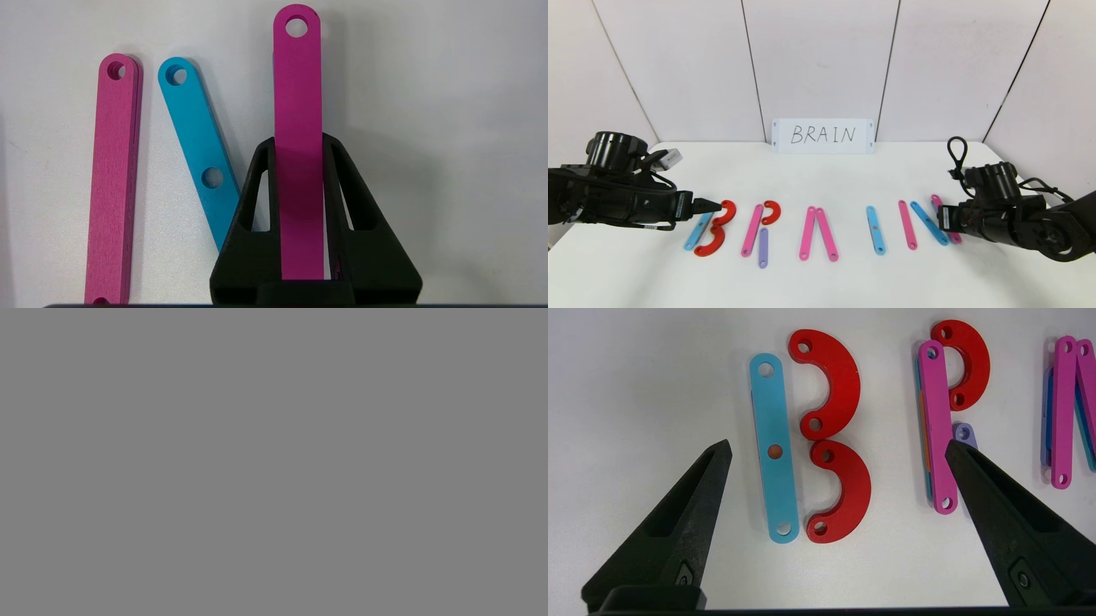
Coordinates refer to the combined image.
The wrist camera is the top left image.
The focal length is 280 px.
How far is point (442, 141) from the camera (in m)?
0.128
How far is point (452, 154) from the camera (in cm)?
12.7
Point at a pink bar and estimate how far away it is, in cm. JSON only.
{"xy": [111, 180], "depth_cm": 13.1}
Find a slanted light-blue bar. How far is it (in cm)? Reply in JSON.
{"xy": [197, 146], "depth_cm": 12.9}
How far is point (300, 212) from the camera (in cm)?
11.6
